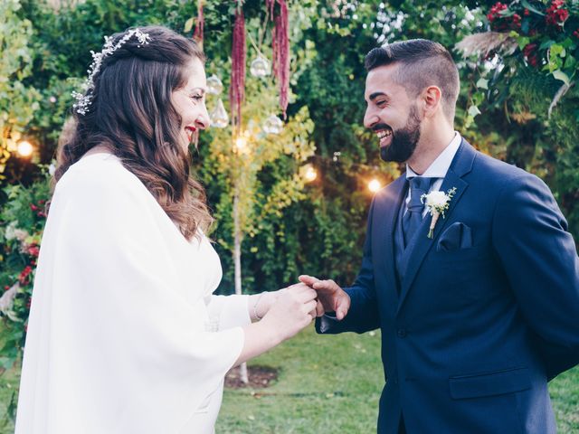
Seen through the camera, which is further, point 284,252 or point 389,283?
point 284,252

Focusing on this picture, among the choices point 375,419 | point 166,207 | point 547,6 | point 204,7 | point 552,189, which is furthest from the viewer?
point 552,189

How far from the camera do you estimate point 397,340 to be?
7.56 ft

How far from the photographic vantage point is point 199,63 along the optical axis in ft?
7.14

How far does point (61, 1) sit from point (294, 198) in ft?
13.4

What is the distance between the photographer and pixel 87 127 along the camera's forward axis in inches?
82.0

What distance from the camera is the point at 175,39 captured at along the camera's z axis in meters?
2.15

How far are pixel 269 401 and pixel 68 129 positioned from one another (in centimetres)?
470

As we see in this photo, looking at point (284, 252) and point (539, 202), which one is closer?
point (539, 202)

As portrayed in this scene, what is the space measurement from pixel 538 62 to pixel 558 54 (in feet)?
0.59

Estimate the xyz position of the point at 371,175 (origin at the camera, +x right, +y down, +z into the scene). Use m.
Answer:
(1.36, -0.68, 9.84)

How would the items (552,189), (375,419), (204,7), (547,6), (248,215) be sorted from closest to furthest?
(547,6) < (204,7) < (375,419) < (248,215) < (552,189)

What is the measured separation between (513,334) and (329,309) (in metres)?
0.85

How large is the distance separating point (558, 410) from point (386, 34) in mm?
4753

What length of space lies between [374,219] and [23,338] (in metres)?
3.18

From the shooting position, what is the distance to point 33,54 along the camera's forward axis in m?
6.95

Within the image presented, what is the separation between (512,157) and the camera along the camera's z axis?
977cm

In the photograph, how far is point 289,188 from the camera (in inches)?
291

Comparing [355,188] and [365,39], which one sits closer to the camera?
[365,39]

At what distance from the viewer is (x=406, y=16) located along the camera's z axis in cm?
638

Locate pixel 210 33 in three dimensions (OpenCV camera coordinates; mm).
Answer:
(-617, -1428, 4625)

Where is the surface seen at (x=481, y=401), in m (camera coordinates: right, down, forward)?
(0.68, 0.66, 2.11)

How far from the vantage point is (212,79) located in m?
5.26
